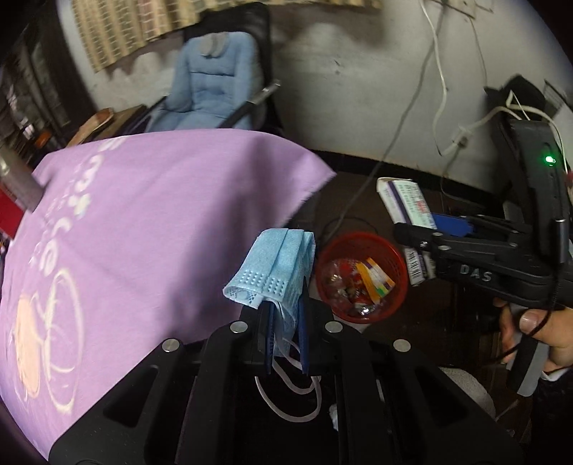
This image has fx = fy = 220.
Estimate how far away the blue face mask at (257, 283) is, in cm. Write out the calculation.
Actual size ≈ 3.2 cm
Edges: (233, 277), (299, 295)
Apparent size = sqrt((299 - 233)^2 + (295 - 277)^2) = 68 px
Distance = focal length * actual size / apparent size = 220 * 3.2 / 68 = 10.4 cm
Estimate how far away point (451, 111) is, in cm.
62.5
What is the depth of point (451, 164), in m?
0.842
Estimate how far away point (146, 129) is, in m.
0.724
